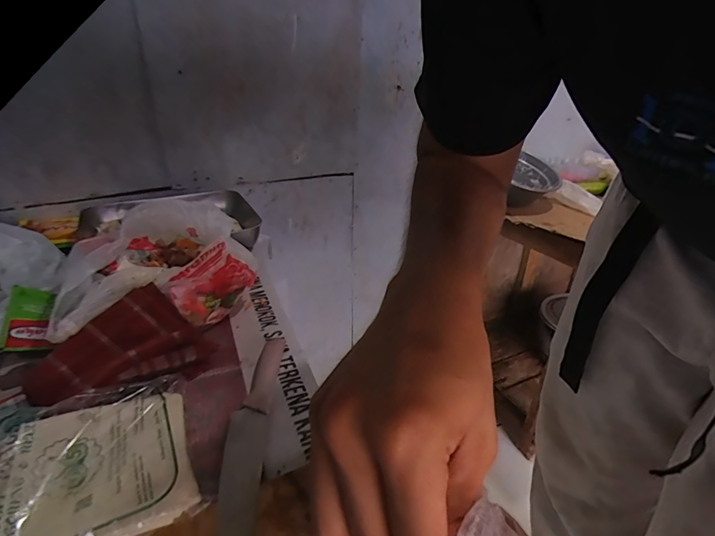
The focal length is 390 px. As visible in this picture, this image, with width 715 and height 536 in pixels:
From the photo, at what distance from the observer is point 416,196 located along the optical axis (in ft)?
1.15

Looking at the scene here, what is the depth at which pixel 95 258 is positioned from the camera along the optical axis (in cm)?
42.9

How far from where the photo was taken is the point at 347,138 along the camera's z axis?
901 millimetres

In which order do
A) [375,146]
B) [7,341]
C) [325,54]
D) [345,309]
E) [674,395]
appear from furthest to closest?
[345,309] > [375,146] > [325,54] > [674,395] > [7,341]

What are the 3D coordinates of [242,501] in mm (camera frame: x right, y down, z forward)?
(-81, 164, 275)

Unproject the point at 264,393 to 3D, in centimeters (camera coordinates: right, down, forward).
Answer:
(-8.5, 11.6, 36.1)

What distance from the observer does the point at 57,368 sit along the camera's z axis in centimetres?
35.2

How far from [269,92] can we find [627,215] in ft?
2.15

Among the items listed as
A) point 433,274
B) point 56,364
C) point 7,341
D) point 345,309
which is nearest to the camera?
point 433,274

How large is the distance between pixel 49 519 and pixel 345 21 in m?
0.84

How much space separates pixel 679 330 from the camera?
1.275 ft

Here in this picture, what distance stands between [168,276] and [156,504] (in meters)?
0.24

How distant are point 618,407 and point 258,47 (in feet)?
2.62

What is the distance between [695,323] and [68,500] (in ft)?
1.74

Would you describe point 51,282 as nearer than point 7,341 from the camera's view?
No

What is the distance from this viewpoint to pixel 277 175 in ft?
2.84

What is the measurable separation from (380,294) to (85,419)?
902 mm

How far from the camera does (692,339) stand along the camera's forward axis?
37.8 cm

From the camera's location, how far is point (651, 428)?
0.47 meters

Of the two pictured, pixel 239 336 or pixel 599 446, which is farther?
pixel 599 446

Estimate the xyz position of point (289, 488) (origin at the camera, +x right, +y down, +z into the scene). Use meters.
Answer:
(-0.050, 0.162, 0.288)

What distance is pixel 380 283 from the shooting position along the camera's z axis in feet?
3.75
